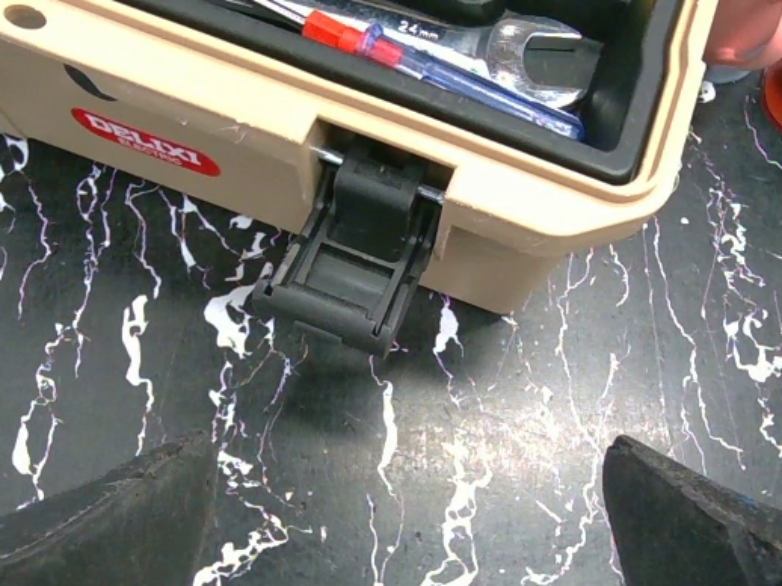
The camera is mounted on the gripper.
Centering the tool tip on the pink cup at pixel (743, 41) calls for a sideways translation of 19.2 cm to the right.
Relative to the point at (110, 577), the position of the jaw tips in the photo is higher.
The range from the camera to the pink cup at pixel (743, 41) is 37.6 cm.
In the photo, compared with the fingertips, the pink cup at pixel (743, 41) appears higher.
